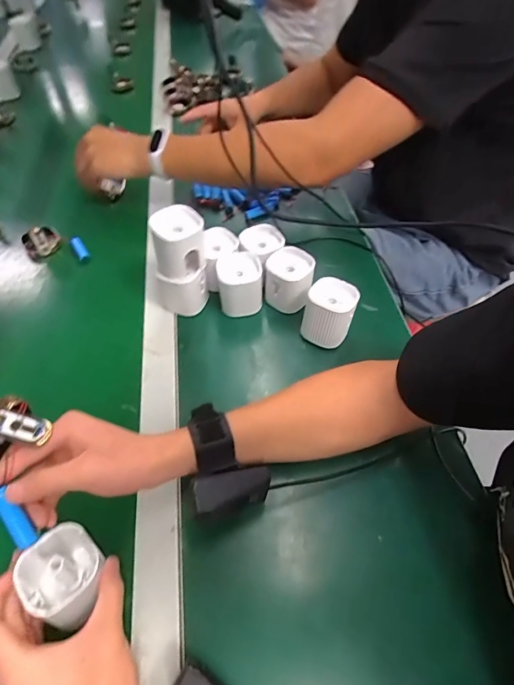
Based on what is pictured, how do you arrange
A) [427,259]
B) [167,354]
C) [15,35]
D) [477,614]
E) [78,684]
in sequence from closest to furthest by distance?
1. [78,684]
2. [477,614]
3. [167,354]
4. [427,259]
5. [15,35]

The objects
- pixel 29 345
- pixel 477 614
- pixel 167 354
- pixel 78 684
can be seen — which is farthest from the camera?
pixel 29 345

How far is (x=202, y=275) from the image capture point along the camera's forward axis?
50.1cm

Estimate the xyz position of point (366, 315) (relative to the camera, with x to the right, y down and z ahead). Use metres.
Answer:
(0.146, -0.036, 0.518)

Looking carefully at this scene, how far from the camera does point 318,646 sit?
33.1 cm

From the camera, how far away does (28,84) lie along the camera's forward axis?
42.81 inches

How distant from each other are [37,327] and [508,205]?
0.859 meters

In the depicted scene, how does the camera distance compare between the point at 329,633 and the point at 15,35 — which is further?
the point at 15,35

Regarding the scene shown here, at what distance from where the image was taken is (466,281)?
2.468 feet

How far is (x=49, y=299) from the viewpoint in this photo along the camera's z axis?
0.598 m

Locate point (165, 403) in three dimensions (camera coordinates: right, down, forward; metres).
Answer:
(-0.111, 0.075, 0.472)

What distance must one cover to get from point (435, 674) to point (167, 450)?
27.7 centimetres

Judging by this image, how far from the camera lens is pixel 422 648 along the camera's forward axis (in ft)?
1.047

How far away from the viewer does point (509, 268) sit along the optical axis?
75.4cm

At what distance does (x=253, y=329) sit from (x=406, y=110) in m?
0.332

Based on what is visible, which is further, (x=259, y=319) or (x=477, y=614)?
(x=259, y=319)

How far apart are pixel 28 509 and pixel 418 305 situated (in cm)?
74.0

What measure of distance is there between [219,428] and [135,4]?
183.2cm

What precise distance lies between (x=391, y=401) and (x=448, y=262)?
484mm

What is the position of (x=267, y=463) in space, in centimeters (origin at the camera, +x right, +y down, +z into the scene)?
(1.0, 11.4, 36.6)

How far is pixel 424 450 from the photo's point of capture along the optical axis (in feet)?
1.282

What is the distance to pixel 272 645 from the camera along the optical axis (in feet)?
1.086

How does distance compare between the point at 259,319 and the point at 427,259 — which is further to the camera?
the point at 427,259
